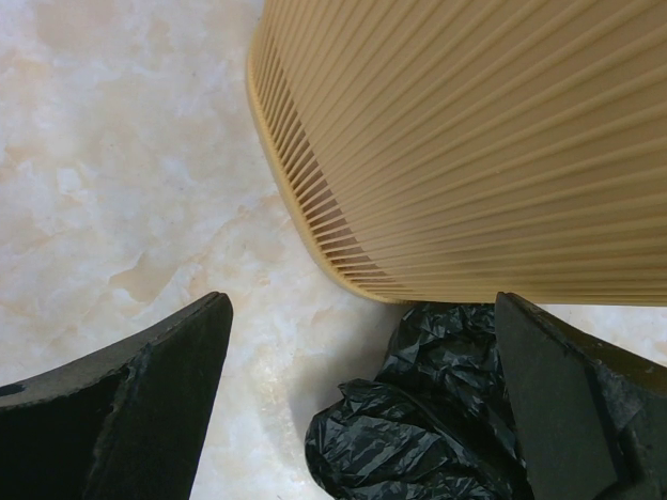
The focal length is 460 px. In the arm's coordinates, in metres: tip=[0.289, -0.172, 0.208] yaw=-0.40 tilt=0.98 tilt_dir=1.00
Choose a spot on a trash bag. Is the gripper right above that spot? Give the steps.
Trash bag: at (412, 442)
Going straight down, the gripper lands at: (296, 296)
Gap right in the picture ≈ 0.068 m
Gap up in the picture ≈ -0.092 m
Picture right, in the arm's axes = (cos(yaw), sin(yaw)) = (cos(-0.40), sin(-0.40)) = (0.921, -0.389)
Picture up, in the arm's axes = (-sin(yaw), cos(yaw)) = (0.389, 0.921)
Move = gap right × picture right + gap up × picture up = 0.068 × (0.921, -0.389) + (-0.092) × (0.389, 0.921) = (0.027, -0.111) m
Target = tip + move = (0.289, -0.172) + (0.027, -0.111) = (0.316, -0.283) m
Length of the move = √(0.027² + (-0.111)²) = 0.114 m
Lined up (within 0.02 m)? 0.114 ≥ 0.02, so no
